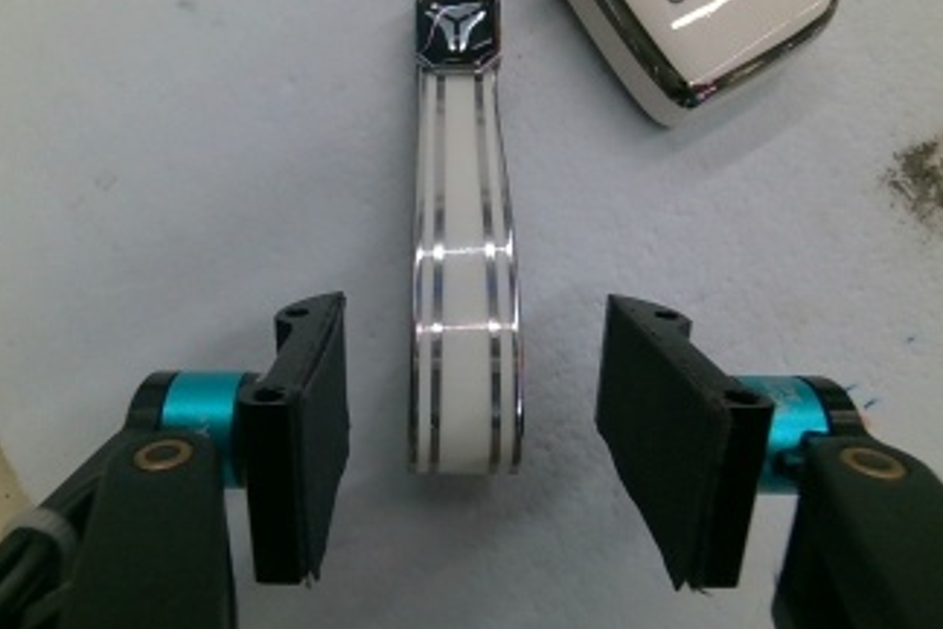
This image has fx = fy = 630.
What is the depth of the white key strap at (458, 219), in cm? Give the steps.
True size ≈ 1.6 cm
Endpoints: (417, 219), (510, 219)
Apparent size = 510 - 417 = 93 px
Distance from the camera = focal length × true size / apparent size = 630 × 1.6 / 93 = 10.8 cm
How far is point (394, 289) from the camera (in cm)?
12.2
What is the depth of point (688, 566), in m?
0.073
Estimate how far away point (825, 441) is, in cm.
6.8
